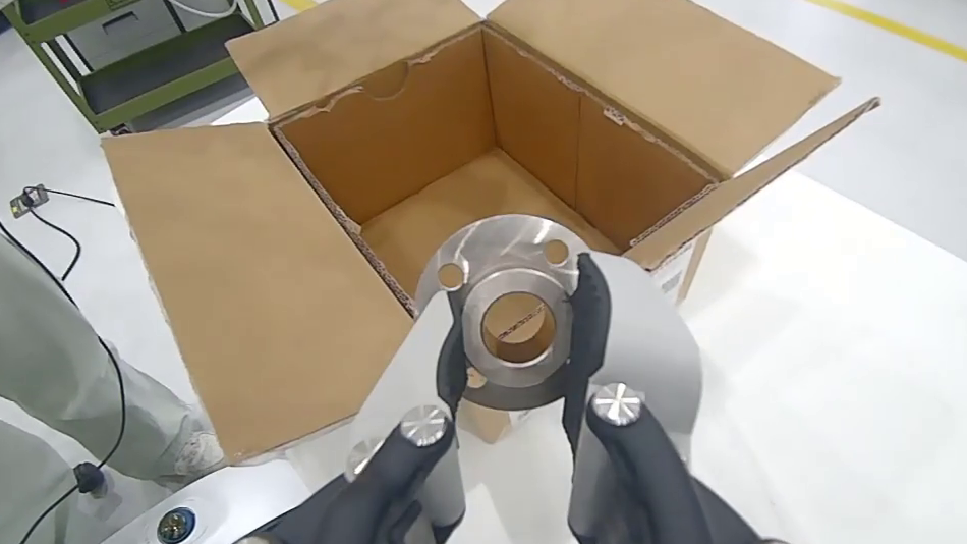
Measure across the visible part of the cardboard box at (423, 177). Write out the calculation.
Real size ≈ 46.4 cm
Edge pixels: (154, 279), (773, 46)
Apparent size = √((773 − 154)² + (279 − 46)²) = 661 px
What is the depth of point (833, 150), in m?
1.453
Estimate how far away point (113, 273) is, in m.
1.395
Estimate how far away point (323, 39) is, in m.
0.463
